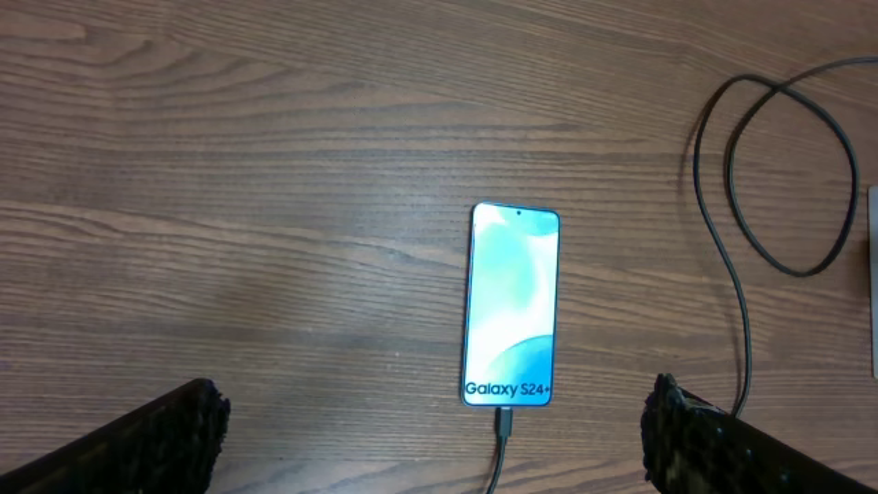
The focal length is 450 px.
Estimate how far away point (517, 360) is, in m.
0.35
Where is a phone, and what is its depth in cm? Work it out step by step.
Position in the image: (508, 372)
Edge pixels: (505, 405), (516, 205)
Size in pixels = √((516 - 505)² + (405 - 205)²) = 200 px
Actual size ≈ 15.7 cm
Distance = focal length · actual size / size in pixels = 450 · 15.7 / 200 = 35.3 cm
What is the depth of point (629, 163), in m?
0.40
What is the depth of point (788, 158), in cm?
44.9
